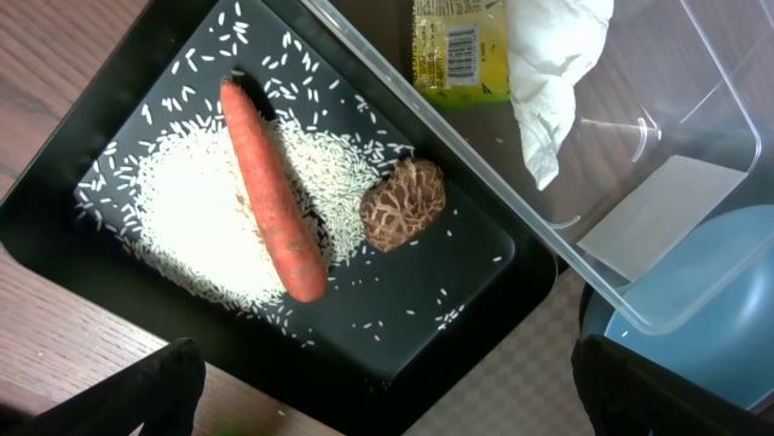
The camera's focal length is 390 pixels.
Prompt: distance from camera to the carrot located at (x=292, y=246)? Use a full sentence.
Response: Relative to the camera, the carrot located at (x=292, y=246) sits at a depth of 22.8 cm.

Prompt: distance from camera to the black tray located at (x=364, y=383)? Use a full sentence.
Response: Relative to the camera, the black tray located at (x=364, y=383) sits at a depth of 30.8 cm.

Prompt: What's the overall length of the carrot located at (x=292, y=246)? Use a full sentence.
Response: Lengthwise, the carrot located at (x=292, y=246) comes in at around 13.2 cm.

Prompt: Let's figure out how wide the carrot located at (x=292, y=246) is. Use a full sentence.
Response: The estimated width of the carrot located at (x=292, y=246) is 2.3 cm.

